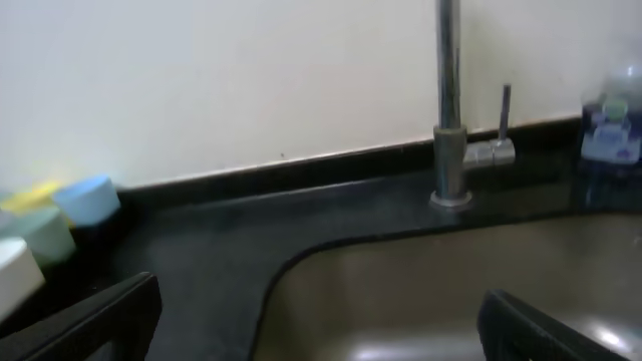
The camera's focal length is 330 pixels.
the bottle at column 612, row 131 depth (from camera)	33.0 cm
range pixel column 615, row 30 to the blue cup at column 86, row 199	65.7 cm
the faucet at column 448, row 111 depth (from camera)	32.0 cm
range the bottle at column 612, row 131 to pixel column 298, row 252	34.2 cm
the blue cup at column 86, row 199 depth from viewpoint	42.9 cm
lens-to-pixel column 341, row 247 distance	33.5 cm
